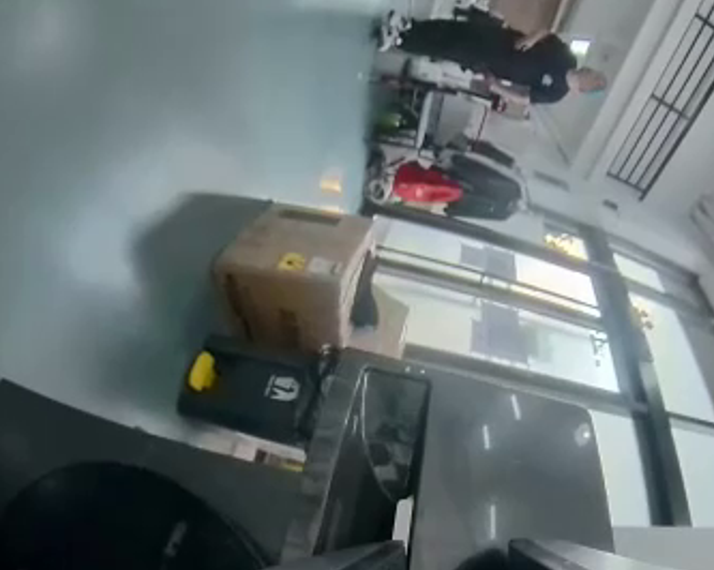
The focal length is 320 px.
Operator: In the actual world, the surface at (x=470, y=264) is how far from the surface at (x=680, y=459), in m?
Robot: ~2.329 m.
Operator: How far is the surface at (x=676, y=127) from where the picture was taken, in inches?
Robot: ~122.2 in.
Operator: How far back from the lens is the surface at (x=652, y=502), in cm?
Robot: ~114.3 cm.
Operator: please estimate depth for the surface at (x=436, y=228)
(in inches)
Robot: ~119.2 in.
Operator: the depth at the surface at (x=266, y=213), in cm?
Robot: ~140.2 cm.
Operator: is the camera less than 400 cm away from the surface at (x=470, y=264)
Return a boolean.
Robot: True
